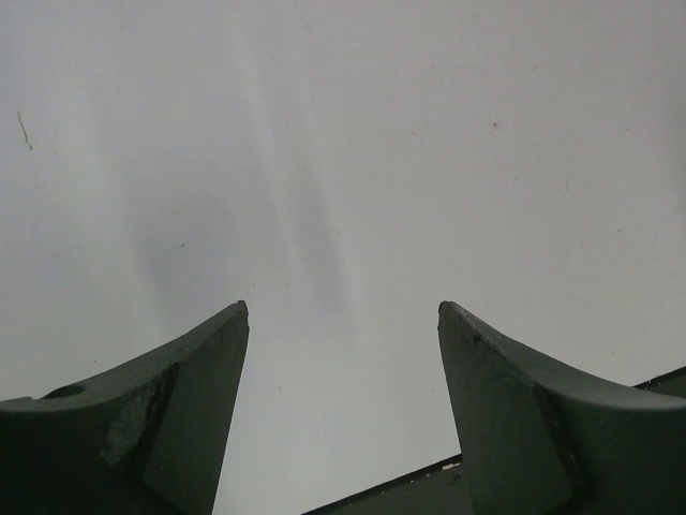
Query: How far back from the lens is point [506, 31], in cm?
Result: I'd estimate 33.8 cm.
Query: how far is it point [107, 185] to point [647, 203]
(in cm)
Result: Roughly 43.6 cm in a straight line.
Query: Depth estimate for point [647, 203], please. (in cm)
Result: 36.5 cm from the camera.
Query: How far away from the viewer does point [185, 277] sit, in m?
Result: The camera is 0.295 m from point [185, 277].
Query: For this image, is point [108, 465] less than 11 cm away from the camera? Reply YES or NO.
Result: YES
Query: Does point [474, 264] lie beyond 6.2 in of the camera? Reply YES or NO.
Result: YES
